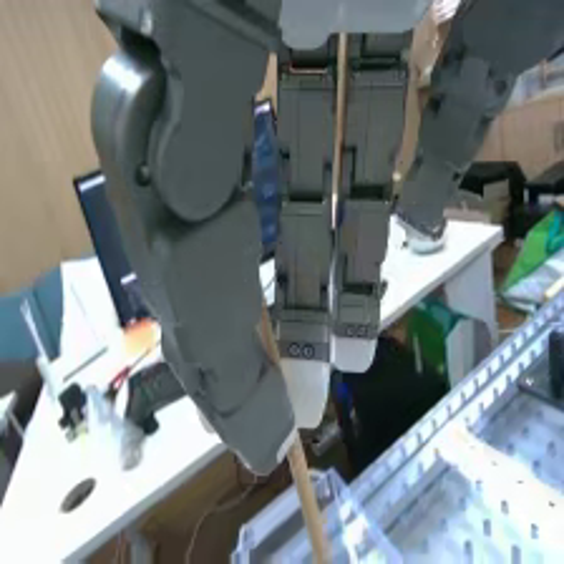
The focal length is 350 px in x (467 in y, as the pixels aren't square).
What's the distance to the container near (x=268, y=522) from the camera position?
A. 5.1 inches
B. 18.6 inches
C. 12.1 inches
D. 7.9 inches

C

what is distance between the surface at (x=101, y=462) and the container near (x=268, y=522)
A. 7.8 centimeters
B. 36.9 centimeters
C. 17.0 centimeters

B

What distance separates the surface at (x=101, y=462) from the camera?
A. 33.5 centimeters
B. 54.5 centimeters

B

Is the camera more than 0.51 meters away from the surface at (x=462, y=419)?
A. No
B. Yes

A

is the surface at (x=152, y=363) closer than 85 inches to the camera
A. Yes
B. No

A

